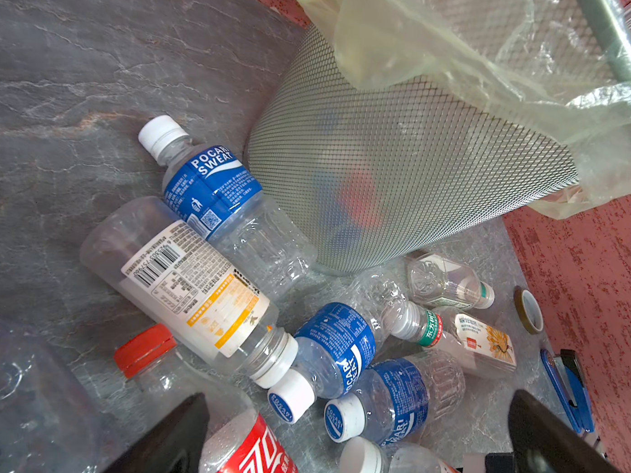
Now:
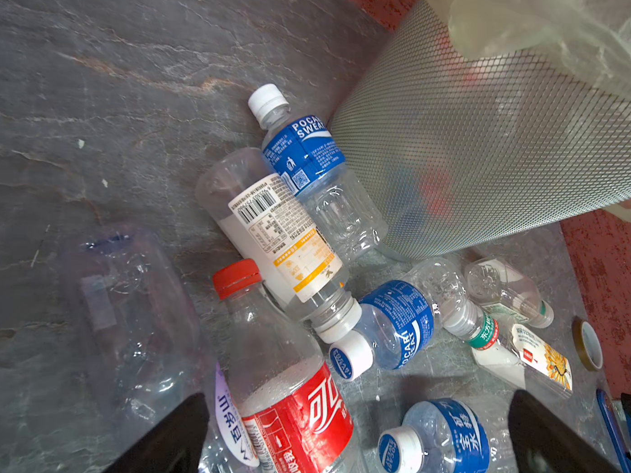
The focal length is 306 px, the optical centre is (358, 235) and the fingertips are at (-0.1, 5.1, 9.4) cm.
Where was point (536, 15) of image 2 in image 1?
[416, 44]
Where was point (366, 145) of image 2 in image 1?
[289, 163]
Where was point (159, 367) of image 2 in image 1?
out of view
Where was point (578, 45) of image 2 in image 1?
[461, 75]
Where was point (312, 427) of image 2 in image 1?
out of view
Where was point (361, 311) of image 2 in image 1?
[298, 345]
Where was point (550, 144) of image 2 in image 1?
[457, 161]
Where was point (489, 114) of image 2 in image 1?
[396, 133]
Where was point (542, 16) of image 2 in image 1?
[422, 46]
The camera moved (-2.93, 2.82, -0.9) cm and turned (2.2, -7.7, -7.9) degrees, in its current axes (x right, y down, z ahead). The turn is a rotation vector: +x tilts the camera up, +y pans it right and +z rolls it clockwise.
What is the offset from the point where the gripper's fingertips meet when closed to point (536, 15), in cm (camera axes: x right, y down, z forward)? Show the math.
Same point in image 1: (416, 44)
Lens distortion: small
With the camera's turn undone = (416, 44) rotated by (-2.2, 7.7, 7.9) degrees = (484, 65)
Parallax in x = 484 - 536 = -52 px
Pixels from centre = 484 - 358 = 126 px
Depth = (focal length * move right - pixels from centre * move ahead) / parallax = (306 * (-2.93) - 126 * (-0.9)) / (-52) = (-896.58 - (-113.4)) / (-52) = -783.18 / (-52) = 15.1 cm
Right of the camera ≈ 8.8 cm
Down from the camera ≈ -10.2 cm
Offset = (right, down, depth) - fingertips = (8.8, -10.2, 15.1) - (-0.1, 5.1, 9.4) = (8.9, -15.3, 5.7) cm
Between the fingers? no
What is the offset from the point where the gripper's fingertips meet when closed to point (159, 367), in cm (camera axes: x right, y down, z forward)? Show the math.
Same point in image 1: out of view, so can't triangulate
Depth by eye ≈ 17.1 cm
Right of the camera ≈ -11.1 cm
Down from the camera ≈ 6.9 cm
Offset = (right, down, depth) - fingertips = (-11.1, 6.9, 17.1) - (-0.1, 5.1, 9.4) = (-11.0, 1.8, 7.7) cm
Between the fingers? no
